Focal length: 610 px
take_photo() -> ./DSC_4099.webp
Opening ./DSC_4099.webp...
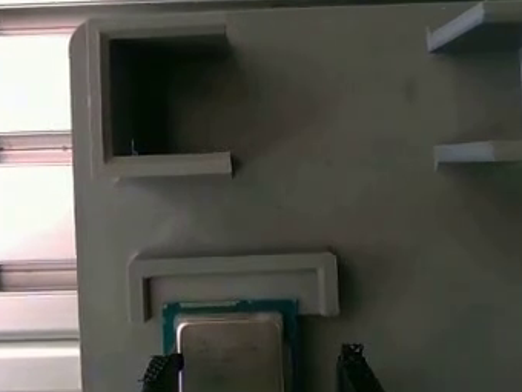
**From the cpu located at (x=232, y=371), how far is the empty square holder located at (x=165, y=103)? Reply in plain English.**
The distance is about 7.8 cm.

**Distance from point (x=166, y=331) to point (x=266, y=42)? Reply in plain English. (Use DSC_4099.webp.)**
Just about 8.8 cm.

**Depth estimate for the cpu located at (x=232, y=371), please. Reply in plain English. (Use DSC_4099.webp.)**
17.0 cm from the camera.

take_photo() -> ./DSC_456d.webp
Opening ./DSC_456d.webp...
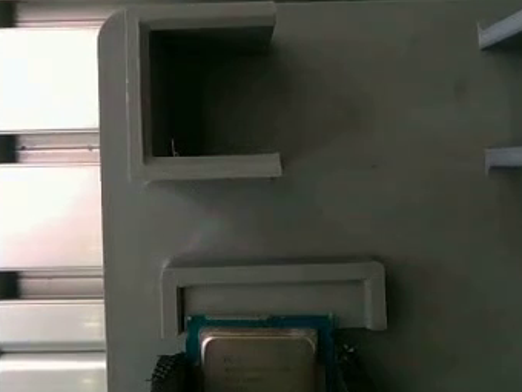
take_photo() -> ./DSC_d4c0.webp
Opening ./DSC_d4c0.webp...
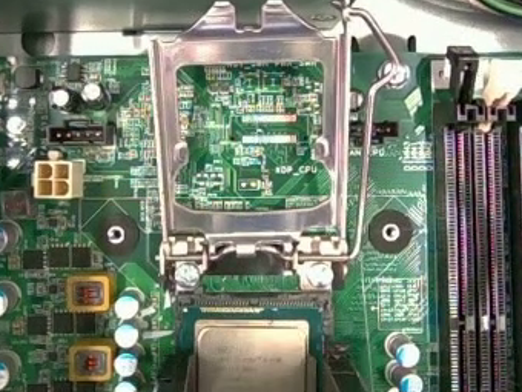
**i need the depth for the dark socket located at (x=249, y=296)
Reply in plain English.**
About 16.6 cm.

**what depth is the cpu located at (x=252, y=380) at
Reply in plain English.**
Roughly 16.3 cm from the viewpoint.

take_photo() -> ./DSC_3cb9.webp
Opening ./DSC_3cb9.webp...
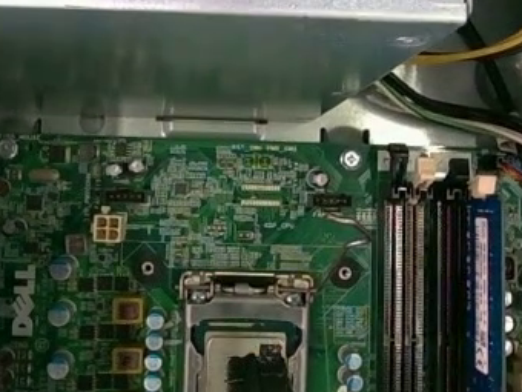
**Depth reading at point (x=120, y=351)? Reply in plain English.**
That's 22.6 cm.

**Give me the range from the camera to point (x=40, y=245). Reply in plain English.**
It's roughly 23.1 cm from the lens.

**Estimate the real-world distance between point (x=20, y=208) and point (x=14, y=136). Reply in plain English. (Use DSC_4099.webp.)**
Somewhere around 2.3 cm.

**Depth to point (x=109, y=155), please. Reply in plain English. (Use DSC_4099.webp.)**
Depth: 14.1 cm.

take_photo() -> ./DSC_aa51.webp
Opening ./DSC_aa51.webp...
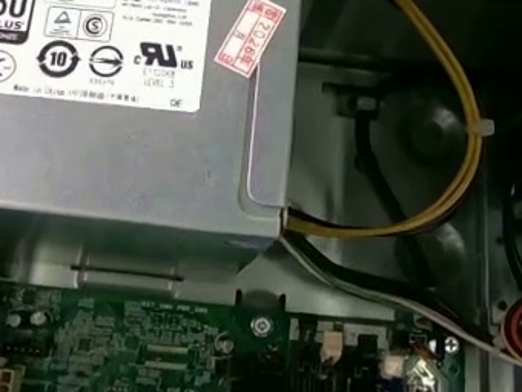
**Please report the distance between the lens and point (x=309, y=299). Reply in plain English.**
25.1 cm from the camera.

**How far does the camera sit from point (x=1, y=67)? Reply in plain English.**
I'd say 10.0 cm.

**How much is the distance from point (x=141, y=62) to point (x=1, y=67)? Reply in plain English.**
Straight line: 2.4 cm.

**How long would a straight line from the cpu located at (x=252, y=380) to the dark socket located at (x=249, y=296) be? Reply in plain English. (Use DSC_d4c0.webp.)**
The distance is about 2.1 cm.

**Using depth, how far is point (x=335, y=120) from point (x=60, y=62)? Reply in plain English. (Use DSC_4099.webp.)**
8.6 cm

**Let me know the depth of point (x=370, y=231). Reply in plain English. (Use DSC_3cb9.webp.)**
It's roughly 24.2 cm from the lens.

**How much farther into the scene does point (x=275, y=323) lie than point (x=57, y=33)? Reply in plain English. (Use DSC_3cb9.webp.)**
About 12.5 cm.

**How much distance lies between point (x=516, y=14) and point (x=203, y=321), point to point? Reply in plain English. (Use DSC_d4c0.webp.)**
Estimated: 12.0 cm.

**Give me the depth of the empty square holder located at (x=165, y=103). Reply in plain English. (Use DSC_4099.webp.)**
That's 17.8 cm.

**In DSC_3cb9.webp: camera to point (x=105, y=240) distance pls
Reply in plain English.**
Its depth is about 22.2 cm.

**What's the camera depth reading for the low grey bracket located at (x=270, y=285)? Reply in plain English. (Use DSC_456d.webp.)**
Roughly 16.4 cm.

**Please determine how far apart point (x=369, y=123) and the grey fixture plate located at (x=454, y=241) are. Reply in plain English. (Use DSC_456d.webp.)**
About 4.1 cm apart.

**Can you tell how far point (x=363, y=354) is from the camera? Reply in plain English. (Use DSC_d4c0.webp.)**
17.3 cm.

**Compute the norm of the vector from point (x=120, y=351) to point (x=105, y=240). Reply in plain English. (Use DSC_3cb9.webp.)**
Roughly 4.1 cm in a straight line.

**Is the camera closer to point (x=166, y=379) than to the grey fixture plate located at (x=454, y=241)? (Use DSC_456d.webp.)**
Yes

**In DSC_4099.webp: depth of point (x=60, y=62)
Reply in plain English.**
Around 18.2 cm.

